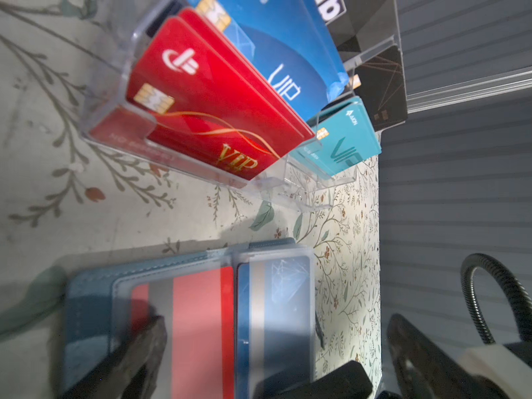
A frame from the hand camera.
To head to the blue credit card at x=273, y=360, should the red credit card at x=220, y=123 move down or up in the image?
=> down
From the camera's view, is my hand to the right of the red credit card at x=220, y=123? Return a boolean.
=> true
